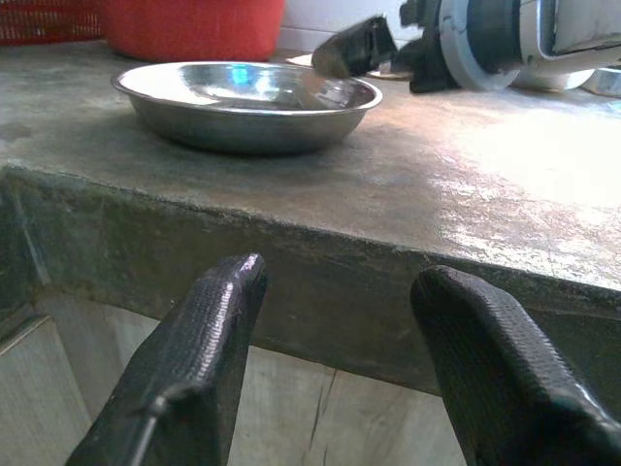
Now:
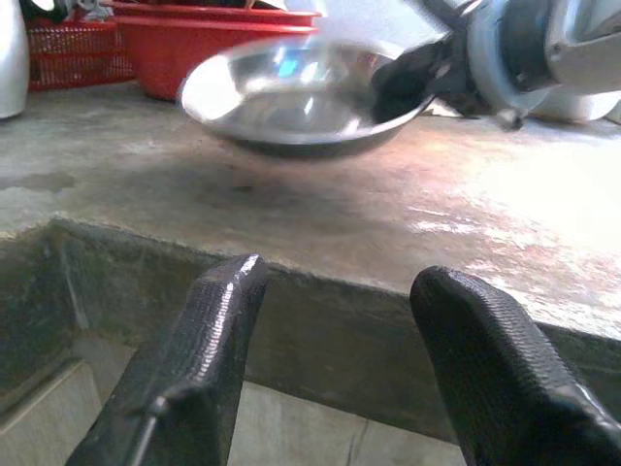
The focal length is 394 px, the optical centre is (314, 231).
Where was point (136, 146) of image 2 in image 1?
[101, 101]
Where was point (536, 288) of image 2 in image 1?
[496, 236]
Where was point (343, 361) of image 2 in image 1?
[307, 310]
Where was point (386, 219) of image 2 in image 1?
[354, 173]
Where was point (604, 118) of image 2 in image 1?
[580, 88]
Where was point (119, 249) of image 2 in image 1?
[77, 198]
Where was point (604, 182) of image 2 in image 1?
[574, 144]
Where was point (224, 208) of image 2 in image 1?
[189, 159]
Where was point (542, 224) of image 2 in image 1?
[510, 180]
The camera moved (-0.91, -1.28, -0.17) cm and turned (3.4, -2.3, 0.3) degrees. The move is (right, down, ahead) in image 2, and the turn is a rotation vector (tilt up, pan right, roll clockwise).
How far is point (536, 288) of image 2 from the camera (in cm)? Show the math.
In image 1: (496, 236)
Lens distortion: small
With the camera's turn undone = (496, 236) rotated by (-3.4, 2.3, -0.3) degrees = (516, 259)
Disparity in y = 259 − 288 = -29 px
Pixels from centre = 259 − 231 = 28 px
Depth = (focal length × move down − pixels from centre × move ahead) / disparity = (394 × (-1.28) − 28 × (-0.17)) / (-29) = (-504.32 − (-4.76)) / (-29) = -499.56 / (-29) = 17.2 cm
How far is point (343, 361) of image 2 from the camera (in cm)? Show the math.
In image 1: (307, 310)
Lens distortion: small
With the camera's turn undone = (307, 310) rotated by (-3.4, 2.3, -0.3) degrees = (323, 335)
Disparity in y = 335 − 361 = -26 px
Pixels from centre = 335 − 231 = 104 px
Depth = (focal length × move down − pixels from centre × move ahead) / disparity = (394 × (-1.28) − 104 × (-0.17)) / (-26) = (-504.32 − (-17.68)) / (-26) = -486.64 / (-26) = 18.7 cm
